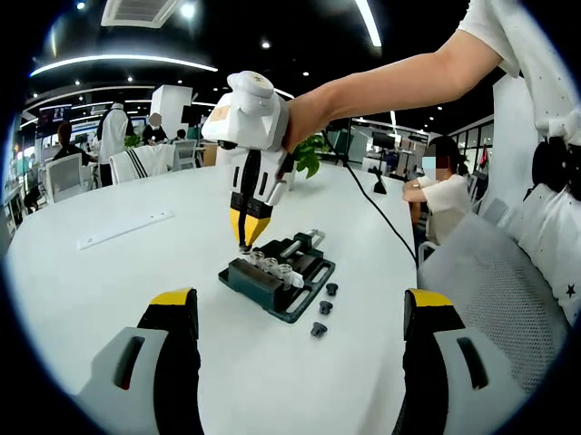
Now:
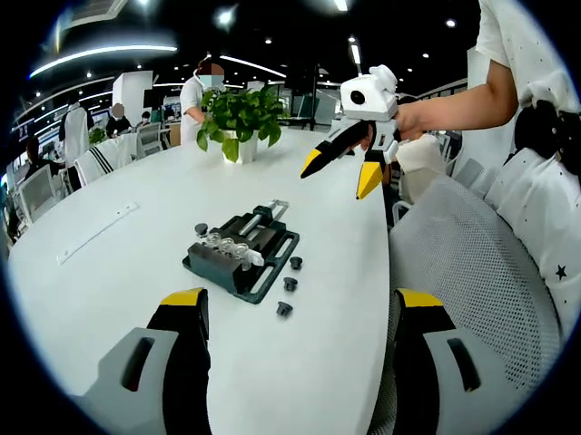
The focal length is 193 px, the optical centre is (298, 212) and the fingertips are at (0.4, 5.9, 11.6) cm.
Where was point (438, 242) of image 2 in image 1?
[463, 276]
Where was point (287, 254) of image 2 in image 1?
[323, 280]
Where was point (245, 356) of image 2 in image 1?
[275, 372]
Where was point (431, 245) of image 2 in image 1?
[457, 279]
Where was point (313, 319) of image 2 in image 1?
[344, 343]
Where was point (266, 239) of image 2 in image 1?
[305, 264]
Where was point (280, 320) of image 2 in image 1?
[314, 341]
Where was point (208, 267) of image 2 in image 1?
[247, 283]
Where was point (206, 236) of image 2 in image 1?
[249, 253]
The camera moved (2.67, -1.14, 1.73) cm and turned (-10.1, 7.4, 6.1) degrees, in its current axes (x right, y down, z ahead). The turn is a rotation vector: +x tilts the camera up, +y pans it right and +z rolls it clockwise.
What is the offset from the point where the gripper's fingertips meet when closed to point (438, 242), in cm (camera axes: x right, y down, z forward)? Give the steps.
Same point in image 1: (463, 276)
Lens distortion: too large to triangulate
Depth ~ 23.9 cm
Right of the camera ~ 21.5 cm
Down from the camera ~ 4.6 cm
From the fingertips = (right, down, depth) - fingertips = (21.5, 4.6, 23.9) - (0.4, 5.9, 11.6) = (21.1, -1.3, 12.3) cm
Between the fingers? no
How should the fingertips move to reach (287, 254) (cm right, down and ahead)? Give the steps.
Same point in image 1: (323, 280)
Lens distortion: too large to triangulate
Depth ~ 29.2 cm
Right of the camera = (x - centre x) * depth / focal length = (287 - 298) * 29.2 / 193 = -1.7 cm
Down from the camera = (y - centre y) * depth / focal length = (254 - 212) * 29.2 / 193 = 6.4 cm
From the fingertips = (right, down, depth) - fingertips = (-1.7, 6.4, 29.2) - (0.4, 5.9, 11.6) = (-2.1, 0.5, 17.6) cm
Between the fingers? no
